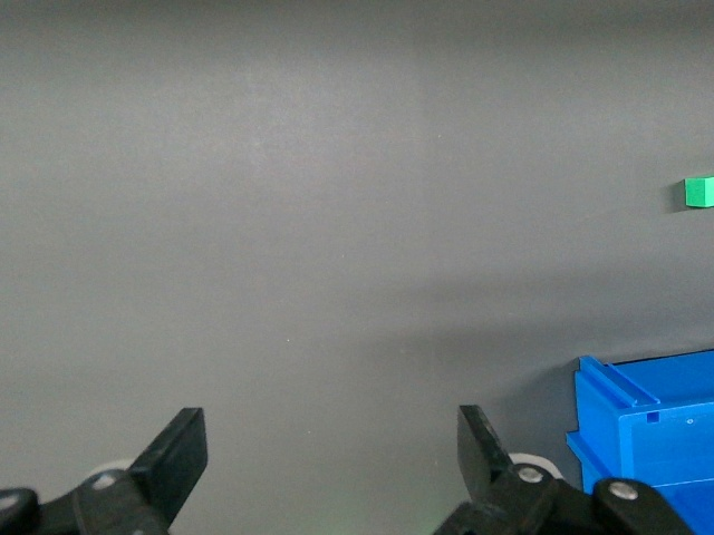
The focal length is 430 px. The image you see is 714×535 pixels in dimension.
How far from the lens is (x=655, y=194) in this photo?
0.554m

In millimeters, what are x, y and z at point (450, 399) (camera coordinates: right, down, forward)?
(129, 183, 619)

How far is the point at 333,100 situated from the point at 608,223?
39.1 cm

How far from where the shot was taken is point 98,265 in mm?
590

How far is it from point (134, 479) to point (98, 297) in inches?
22.66

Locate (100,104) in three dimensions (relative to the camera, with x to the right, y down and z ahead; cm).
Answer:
(-33.1, -21.5, 54.7)

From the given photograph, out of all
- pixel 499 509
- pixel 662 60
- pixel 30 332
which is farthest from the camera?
pixel 30 332

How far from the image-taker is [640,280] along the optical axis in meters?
0.577

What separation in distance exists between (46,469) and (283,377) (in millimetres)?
404

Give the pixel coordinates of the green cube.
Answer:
(700, 192)

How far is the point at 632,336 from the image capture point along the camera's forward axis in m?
0.593

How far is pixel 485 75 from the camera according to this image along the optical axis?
0.529 meters

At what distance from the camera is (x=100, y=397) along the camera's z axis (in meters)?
0.632

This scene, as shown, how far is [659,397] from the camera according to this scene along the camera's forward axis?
491 millimetres

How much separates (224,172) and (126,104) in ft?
0.487

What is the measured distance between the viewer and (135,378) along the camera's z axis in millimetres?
624

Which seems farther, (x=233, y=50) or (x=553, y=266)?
(x=553, y=266)

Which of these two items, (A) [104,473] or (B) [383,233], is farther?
(B) [383,233]
